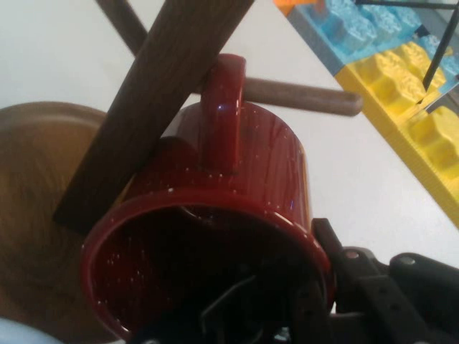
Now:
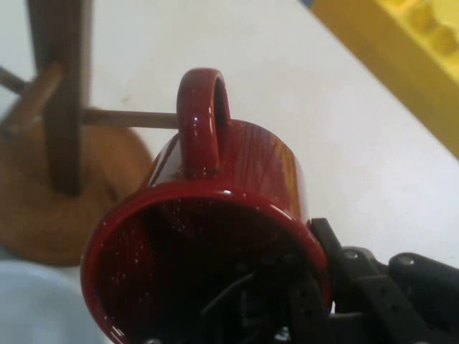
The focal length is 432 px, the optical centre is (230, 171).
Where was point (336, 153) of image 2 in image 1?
[384, 243]
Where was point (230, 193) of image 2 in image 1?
moved
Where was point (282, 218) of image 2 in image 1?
moved
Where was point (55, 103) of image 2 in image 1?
[182, 36]
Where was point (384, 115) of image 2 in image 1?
[423, 212]
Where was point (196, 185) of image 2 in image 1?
moved
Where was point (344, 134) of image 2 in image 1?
[390, 224]
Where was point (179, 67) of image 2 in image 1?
hidden
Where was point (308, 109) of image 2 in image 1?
[352, 188]
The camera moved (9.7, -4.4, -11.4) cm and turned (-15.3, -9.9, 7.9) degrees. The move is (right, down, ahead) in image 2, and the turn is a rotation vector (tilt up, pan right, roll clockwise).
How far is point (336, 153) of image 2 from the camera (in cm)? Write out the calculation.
In image 1: (384, 243)
Lens distortion: small
Without the rotation = (384, 243) rotated by (15.3, 9.9, -7.9) degrees = (475, 99)
Shift in x = 475 − 336 = 139 px
Pixels from centre = 475 − 230 = 245 px
Depth = (focal length × move right − pixels from centre × move ahead) ÷ shift = (432 × 9.7 − 245 × (-11.4)) ÷ 139 = (4190.4 − (-2793)) ÷ 139 = 6983.4 ÷ 139 = 50.2 cm
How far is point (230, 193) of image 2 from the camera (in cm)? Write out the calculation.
In image 1: it moved, so can't triangulate
Estimated depth ≈ 12.9 cm
